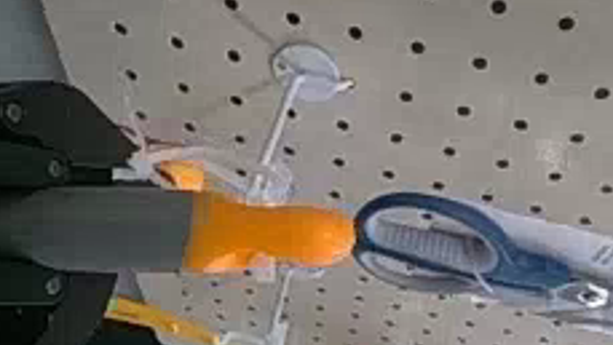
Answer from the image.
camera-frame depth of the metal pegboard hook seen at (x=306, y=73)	28.1 cm
